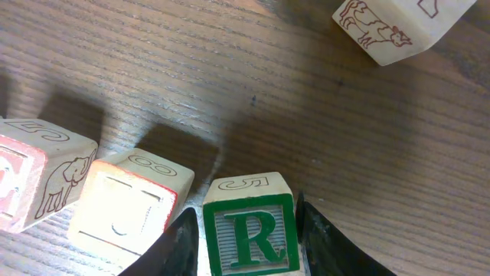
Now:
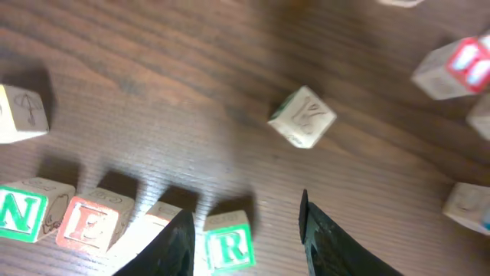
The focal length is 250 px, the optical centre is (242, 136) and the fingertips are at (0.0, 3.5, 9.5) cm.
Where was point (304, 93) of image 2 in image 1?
out of view
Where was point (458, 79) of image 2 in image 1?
out of view
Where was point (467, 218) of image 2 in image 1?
out of view
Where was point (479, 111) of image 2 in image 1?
out of view
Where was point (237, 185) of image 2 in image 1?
[269, 128]
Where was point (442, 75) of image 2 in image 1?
out of view
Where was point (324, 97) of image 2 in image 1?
out of view
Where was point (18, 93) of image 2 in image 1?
out of view
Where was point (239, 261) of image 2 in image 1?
[269, 265]
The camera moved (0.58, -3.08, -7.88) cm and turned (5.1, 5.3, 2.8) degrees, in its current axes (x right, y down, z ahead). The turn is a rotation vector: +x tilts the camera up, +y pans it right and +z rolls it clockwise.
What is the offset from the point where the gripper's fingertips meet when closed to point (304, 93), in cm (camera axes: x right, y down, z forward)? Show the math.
In image 1: out of view, so can't triangulate
Depth by eye: about 16.3 cm
Right of the camera = (x - centre x) * depth / focal length = (304 - 242) * 16.3 / 250 = 4.0 cm
Down from the camera = (y - centre y) * depth / focal length = (93 - 136) * 16.3 / 250 = -2.8 cm
From the fingertips = (right, down, depth) - fingertips = (4.0, -2.8, 16.3) - (0.0, 3.5, 9.5) = (4.0, -6.3, 6.8) cm
Between the fingers? no
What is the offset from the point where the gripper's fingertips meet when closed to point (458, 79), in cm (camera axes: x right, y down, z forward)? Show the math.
In image 1: out of view, so can't triangulate
Depth by eye: about 17.4 cm
Right of the camera: about 15.3 cm
Down from the camera: about -4.1 cm
From the fingertips = (right, down, depth) - fingertips = (15.3, -4.1, 17.4) - (0.0, 3.5, 9.5) = (15.3, -7.6, 7.9) cm
Between the fingers? no
